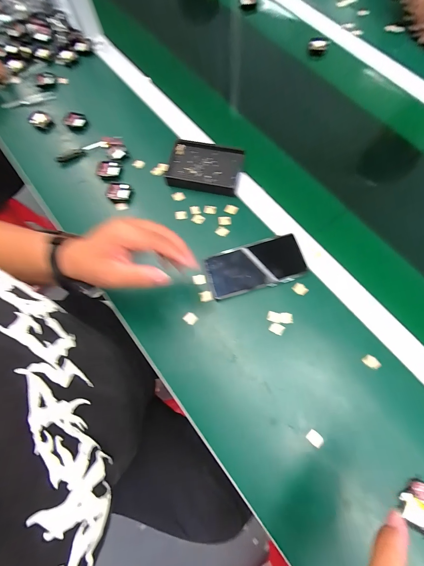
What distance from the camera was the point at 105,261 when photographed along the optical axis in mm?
284

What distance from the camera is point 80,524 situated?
0.22 metres

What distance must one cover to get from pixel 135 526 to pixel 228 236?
1108 mm

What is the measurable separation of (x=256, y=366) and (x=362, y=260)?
1.010ft

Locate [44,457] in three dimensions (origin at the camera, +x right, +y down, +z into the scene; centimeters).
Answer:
(-14.0, 14.6, 20.3)

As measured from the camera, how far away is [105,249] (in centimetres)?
28.3

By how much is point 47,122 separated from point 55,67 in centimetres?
17.1

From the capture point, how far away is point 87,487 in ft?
0.76

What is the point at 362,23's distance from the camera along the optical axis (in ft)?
2.11

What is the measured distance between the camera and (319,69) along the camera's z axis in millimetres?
643

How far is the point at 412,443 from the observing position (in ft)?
1.08

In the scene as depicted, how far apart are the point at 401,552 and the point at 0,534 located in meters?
0.32

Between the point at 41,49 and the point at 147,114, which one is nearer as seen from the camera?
the point at 147,114

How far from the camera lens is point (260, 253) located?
42.2 centimetres

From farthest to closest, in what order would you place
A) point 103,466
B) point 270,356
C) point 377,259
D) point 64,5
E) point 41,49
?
point 64,5 → point 41,49 → point 377,259 → point 270,356 → point 103,466

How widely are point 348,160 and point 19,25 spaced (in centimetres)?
108.9

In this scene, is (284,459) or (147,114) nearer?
(284,459)

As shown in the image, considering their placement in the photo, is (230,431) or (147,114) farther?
(147,114)

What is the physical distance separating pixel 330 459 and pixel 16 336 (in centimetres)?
41.0

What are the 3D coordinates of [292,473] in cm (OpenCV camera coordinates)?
(11.2, 26.5, 32.9)

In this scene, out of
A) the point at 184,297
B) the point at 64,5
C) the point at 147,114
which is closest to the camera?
the point at 184,297

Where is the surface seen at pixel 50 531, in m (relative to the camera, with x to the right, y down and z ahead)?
(-0.130, 0.200, 0.192)

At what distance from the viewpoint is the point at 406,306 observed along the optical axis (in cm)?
49.1
